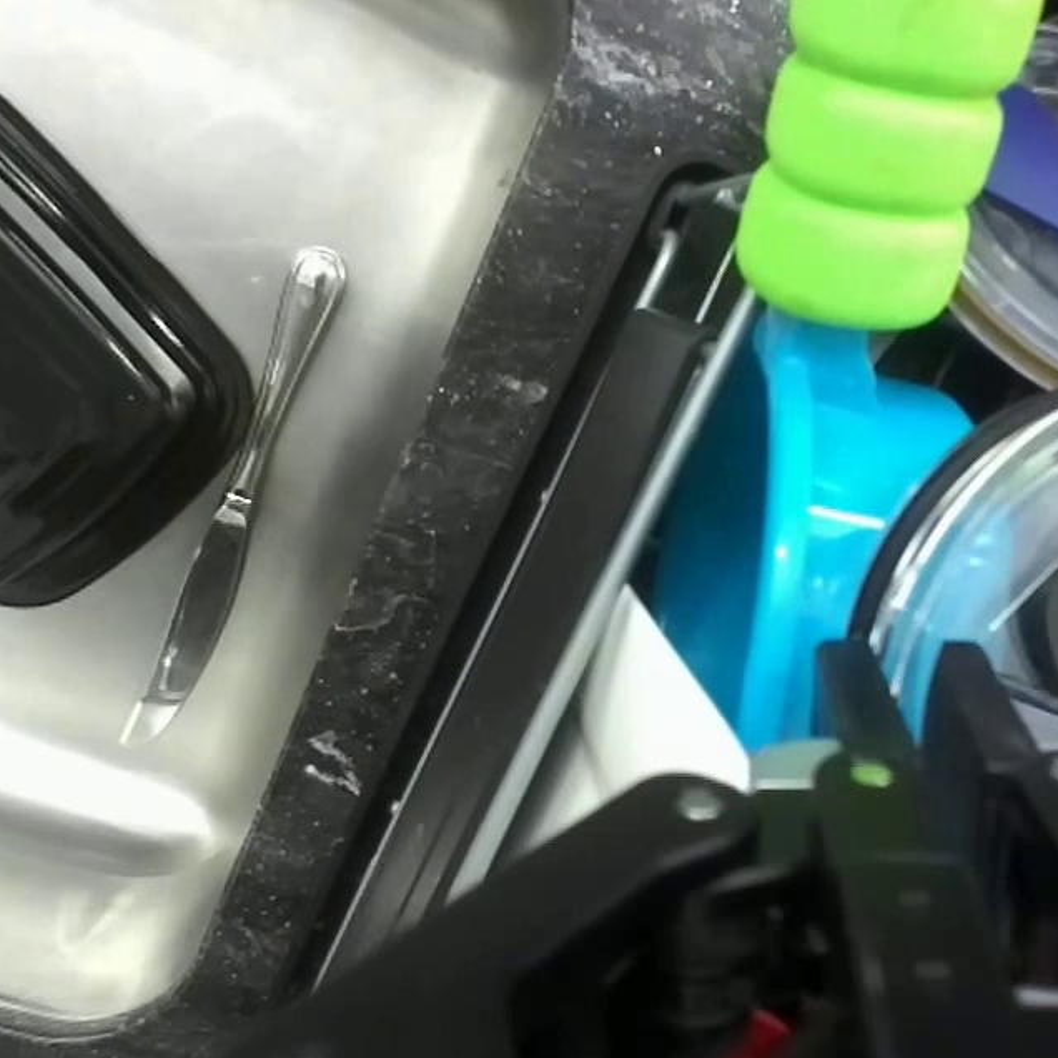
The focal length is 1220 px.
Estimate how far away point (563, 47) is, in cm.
36.8
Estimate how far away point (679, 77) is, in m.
0.37
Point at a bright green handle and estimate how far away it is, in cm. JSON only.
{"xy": [867, 187], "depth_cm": 18.7}
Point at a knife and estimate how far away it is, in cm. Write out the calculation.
Location: (243, 486)
Edges: (155, 736), (328, 252)
Apparent size = sqrt((328 - 155)^2 + (736 - 252)^2) = 514 px
Actual size ≈ 22.6 cm
Distance = focal length * actual size / apparent size = 1220 * 22.6 / 514 = 53.6 cm
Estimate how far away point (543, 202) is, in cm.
37.3
